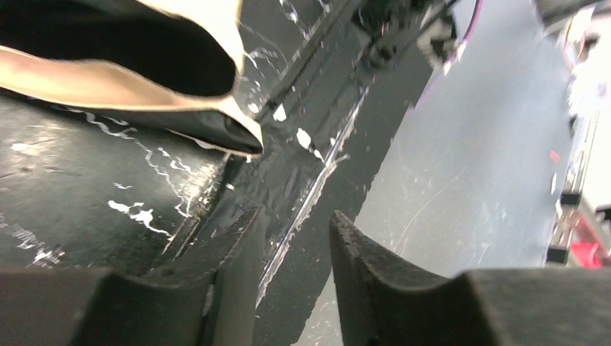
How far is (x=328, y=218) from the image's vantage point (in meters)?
0.272

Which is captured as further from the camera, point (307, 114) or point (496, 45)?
point (496, 45)

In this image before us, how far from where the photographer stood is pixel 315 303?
263mm

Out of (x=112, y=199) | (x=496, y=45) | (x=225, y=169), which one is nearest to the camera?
(x=112, y=199)

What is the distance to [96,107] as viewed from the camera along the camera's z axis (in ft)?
0.537

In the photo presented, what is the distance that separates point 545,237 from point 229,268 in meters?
0.600

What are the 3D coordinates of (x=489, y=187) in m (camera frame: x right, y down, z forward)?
(0.254, 0.016, 0.414)

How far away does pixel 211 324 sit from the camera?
0.062 m

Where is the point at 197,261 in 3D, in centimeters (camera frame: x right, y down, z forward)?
(-2.7, 2.3, 8.3)

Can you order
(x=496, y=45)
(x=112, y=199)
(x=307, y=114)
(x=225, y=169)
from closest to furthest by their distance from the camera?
(x=112, y=199), (x=225, y=169), (x=307, y=114), (x=496, y=45)

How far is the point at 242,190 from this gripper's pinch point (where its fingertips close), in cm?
9.5

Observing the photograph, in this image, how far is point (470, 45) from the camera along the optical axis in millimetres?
399

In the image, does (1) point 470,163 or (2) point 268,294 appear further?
(1) point 470,163

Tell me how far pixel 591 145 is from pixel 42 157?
0.861 meters

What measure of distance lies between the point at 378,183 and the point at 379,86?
96mm

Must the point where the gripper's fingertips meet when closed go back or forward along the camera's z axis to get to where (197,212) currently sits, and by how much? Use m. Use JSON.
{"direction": "forward", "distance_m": 0.067}

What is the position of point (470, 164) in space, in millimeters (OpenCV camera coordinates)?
(216, -14, 391)

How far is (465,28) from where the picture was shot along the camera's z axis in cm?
39.2

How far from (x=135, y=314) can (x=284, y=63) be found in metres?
0.242

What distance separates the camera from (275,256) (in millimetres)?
245

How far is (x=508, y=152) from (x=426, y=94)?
0.191 m

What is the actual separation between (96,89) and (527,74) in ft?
1.887

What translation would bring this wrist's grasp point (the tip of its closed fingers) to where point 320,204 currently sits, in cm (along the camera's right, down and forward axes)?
(2.1, 0.6, 11.8)

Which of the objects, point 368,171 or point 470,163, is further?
point 470,163

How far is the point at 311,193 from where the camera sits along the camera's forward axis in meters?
0.264

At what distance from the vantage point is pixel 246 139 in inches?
7.18

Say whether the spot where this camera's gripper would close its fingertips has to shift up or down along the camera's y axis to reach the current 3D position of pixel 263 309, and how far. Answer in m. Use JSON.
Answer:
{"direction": "down", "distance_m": 0.084}
